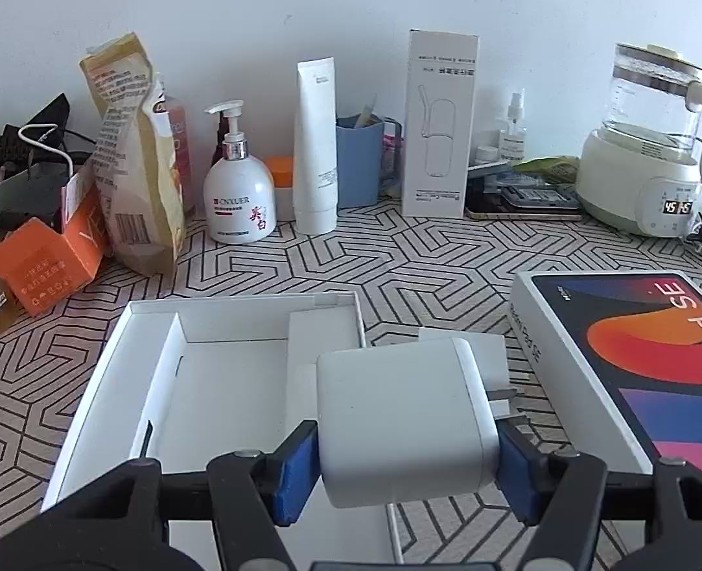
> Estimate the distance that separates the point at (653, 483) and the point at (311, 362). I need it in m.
0.232 m
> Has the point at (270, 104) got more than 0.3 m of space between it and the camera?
yes
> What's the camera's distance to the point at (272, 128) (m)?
0.574 m
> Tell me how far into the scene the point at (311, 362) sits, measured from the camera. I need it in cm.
29.2 cm
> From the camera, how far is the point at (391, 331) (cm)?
36.7 cm
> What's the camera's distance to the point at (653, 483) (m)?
0.076 m
